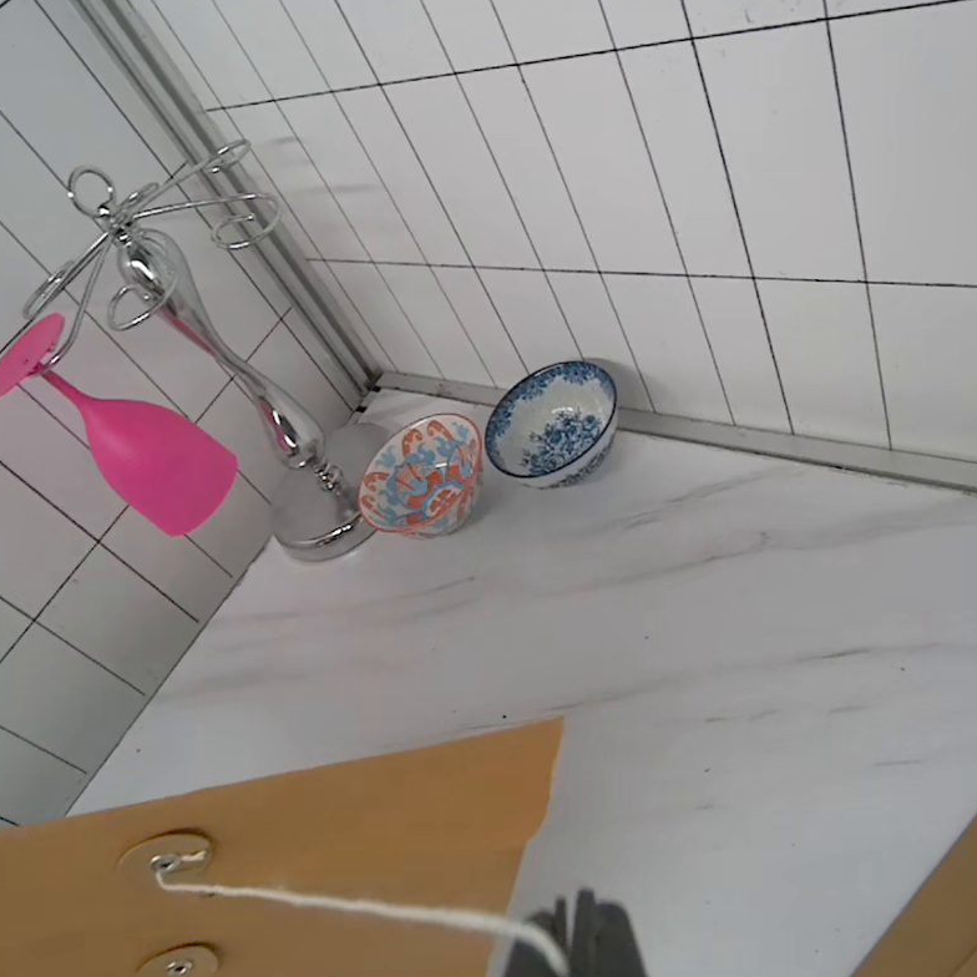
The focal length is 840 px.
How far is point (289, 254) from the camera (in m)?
0.860
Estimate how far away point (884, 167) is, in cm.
44.5
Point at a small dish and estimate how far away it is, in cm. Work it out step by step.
Location: (548, 426)
Edges: (486, 423), (616, 423)
Size in the image = 616 - 486 = 130 px
True size ~ 11.2 cm
Depth = focal length * true size / size in the image = 840 * 11.2 / 130 = 72.4 cm
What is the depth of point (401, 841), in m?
0.254
